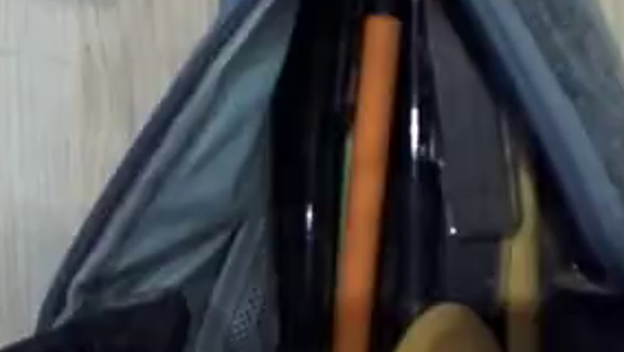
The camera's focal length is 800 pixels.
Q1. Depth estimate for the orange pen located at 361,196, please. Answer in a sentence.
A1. That's 21.6 centimetres.

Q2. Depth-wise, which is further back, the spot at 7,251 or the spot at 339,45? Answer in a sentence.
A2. The spot at 7,251 is further.

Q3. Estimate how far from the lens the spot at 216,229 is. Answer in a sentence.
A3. The camera is 22.2 centimetres from the spot at 216,229.

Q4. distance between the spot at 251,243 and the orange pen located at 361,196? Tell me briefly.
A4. Just about 3.6 centimetres.

